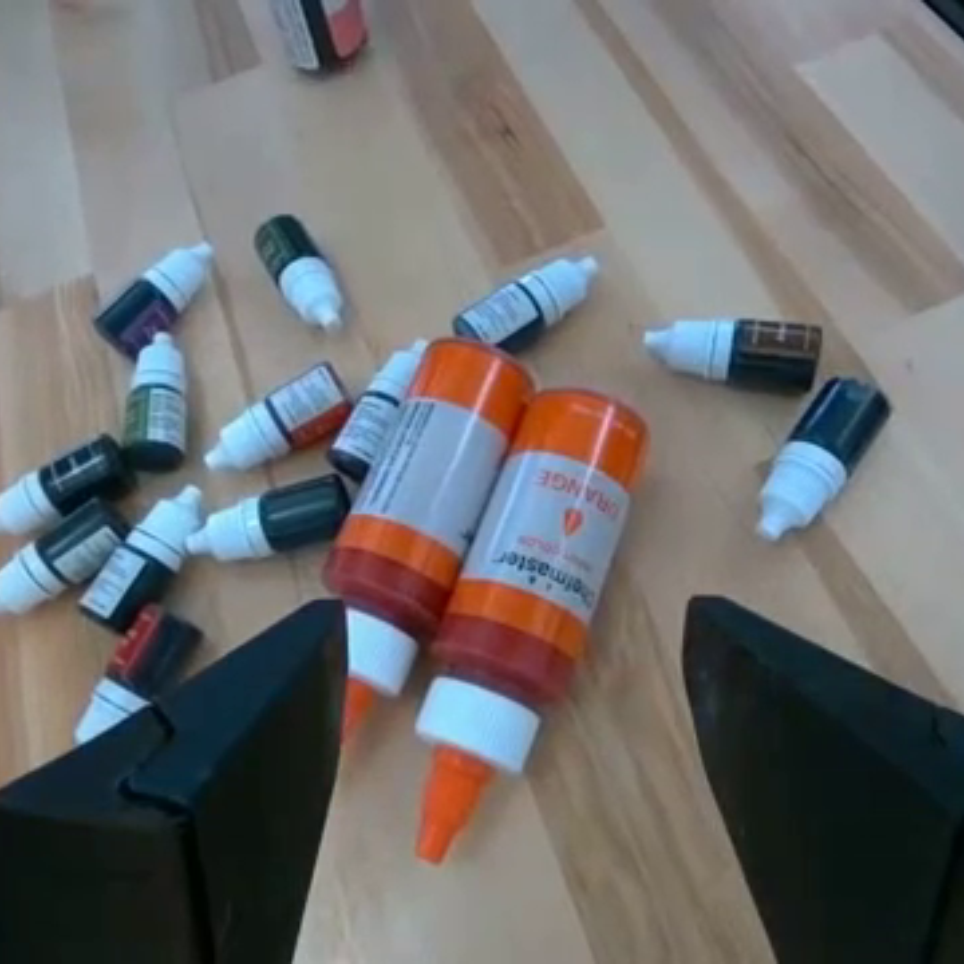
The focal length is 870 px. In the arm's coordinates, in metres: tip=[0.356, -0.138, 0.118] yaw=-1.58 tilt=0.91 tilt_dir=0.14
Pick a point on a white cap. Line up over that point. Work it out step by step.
White cap: pixel (475, 721)
Going straight down, the gripper lands at: (575, 823)
Error right in the image ≈ -0.019 m
Error up in the image ≈ 0.017 m
Image right, in the arm's axes = (cos(yaw), sin(yaw)) = (cos(-1.58), sin(-1.58)) = (-0.009, -1.000)
Image up, in the arm's axes = (-sin(yaw), cos(yaw)) = (1.000, -0.009)
Move = error right × image right + error up × image up = -0.019 × (-0.009, -1.000) + 0.017 × (1.000, -0.009) = (0.017, 0.019) m
Goal = tip + move = (0.356, -0.138) + (0.017, 0.019) = (0.373, -0.119) m
Length of the move = √(0.017² + 0.019²) = 0.025 m
Lined up to begin with (within 0.02 m)? 0.025 ≥ 0.02, so no
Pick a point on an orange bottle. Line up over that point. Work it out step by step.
Orange bottle: pixel (510, 633)
Going straight down, the gripper lands at: (575, 823)
Error right in the image ≈ -0.010 m
Error up in the image ≈ 0.036 m
Image right, in the arm's axes = (cos(yaw), sin(yaw)) = (cos(-1.58), sin(-1.58)) = (-0.009, -1.000)
Image up, in the arm's axes = (-sin(yaw), cos(yaw)) = (1.000, -0.009)
Move = error right × image right + error up × image up = -0.010 × (-0.009, -1.000) + 0.036 × (1.000, -0.009) = (0.036, 0.010) m
Goal = tip + move = (0.356, -0.138) + (0.036, 0.010) = (0.392, -0.128) m
Length of the move = √(0.036² + 0.010²) = 0.037 m
Lined up to begin with (within 0.02 m)? 0.037 ≥ 0.02, so no
